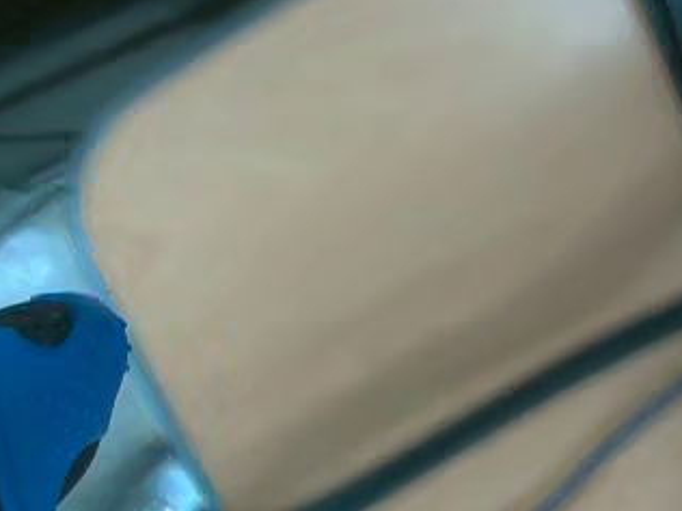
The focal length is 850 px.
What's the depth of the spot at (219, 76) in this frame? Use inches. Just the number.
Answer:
13.1
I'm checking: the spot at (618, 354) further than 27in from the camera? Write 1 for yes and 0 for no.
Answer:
0
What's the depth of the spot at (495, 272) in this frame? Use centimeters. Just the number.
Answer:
34.0
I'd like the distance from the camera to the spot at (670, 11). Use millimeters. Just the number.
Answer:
317
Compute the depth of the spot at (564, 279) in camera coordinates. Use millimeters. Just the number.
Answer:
340
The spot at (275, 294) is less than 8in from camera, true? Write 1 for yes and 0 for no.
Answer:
0
